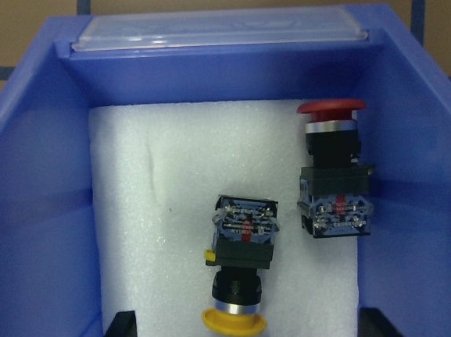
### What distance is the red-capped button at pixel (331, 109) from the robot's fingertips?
4.9 inches

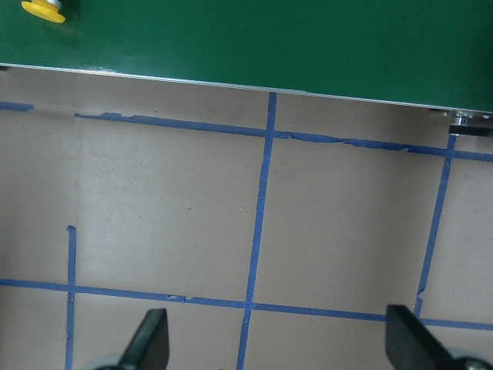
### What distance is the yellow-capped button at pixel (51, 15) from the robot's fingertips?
14.4 inches

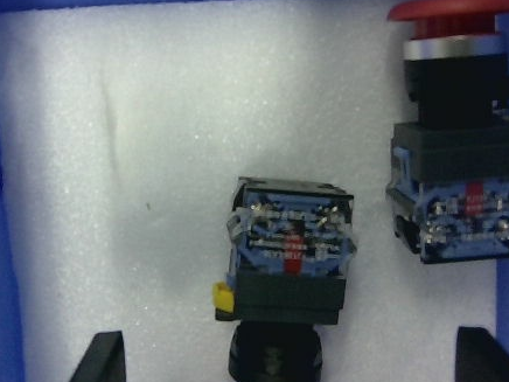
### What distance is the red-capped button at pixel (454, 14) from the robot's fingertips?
4.2 inches

